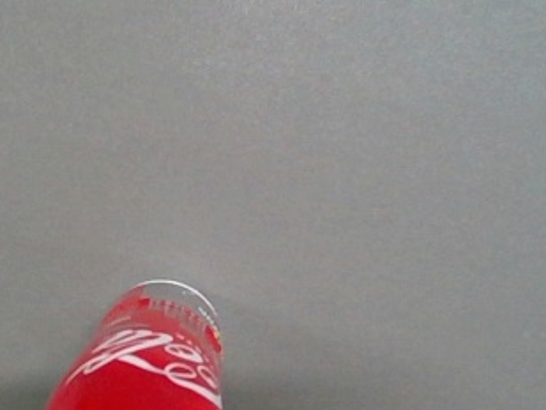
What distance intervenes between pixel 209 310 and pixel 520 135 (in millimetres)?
147

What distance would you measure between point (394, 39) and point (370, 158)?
0.048 metres

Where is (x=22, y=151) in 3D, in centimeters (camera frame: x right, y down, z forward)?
(-10.4, -2.3, 27.7)

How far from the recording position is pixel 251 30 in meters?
0.282

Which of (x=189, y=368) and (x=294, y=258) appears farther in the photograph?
(x=294, y=258)

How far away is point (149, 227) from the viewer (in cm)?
28.4

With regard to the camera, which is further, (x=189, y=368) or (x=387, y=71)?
(x=387, y=71)

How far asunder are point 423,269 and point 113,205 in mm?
134

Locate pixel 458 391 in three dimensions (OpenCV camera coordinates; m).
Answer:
(0.081, 0.082, 0.303)

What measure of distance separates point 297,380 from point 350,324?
34 mm

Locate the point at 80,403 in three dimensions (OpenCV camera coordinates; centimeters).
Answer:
(-4.6, 4.7, 15.4)

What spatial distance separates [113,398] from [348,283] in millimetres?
157

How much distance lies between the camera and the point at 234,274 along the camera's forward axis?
11.37 inches

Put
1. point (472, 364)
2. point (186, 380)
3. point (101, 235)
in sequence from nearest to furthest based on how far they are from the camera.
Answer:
point (186, 380) → point (101, 235) → point (472, 364)

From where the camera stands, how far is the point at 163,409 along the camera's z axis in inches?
6.08

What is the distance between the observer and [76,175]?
28.0 centimetres

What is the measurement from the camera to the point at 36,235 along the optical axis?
0.918 feet

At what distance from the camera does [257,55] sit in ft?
0.930

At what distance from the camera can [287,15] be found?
0.930ft

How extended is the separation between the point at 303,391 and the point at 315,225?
73mm

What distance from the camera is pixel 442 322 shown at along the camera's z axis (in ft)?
0.985

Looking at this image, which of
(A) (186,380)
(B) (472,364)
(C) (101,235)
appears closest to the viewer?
(A) (186,380)
